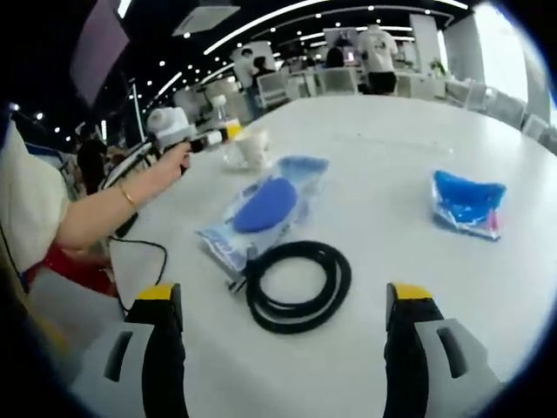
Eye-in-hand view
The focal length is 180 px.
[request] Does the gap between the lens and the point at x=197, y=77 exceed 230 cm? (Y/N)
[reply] Y
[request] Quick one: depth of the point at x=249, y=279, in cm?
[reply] 18.7 cm
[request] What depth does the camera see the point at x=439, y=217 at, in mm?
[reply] 178 mm
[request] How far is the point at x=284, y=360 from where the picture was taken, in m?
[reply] 0.121 m
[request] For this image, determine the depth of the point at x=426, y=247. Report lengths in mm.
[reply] 158 mm
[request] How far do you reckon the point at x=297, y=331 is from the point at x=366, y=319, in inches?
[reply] 2.5 in
